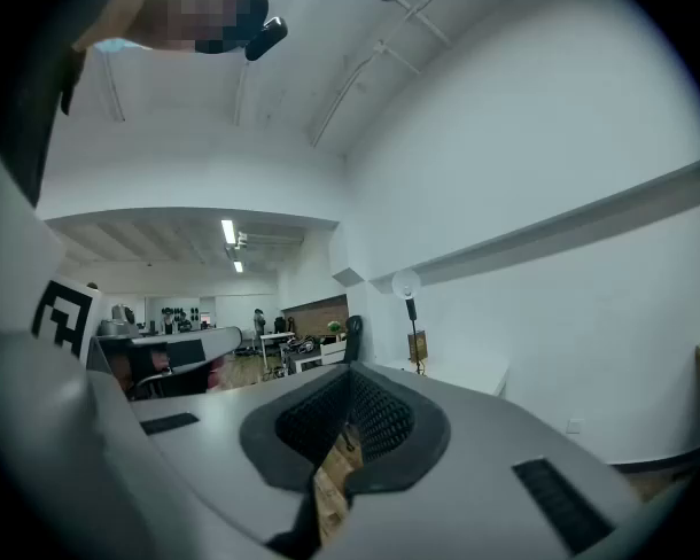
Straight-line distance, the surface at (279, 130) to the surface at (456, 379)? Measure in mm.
About 2828 mm

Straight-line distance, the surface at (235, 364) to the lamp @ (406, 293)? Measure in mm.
About 5505 mm

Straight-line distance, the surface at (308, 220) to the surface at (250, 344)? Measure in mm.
About 5746 mm

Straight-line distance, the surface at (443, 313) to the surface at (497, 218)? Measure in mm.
About 728 mm

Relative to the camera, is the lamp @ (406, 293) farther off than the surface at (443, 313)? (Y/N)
N

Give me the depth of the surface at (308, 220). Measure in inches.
About 66.3 in

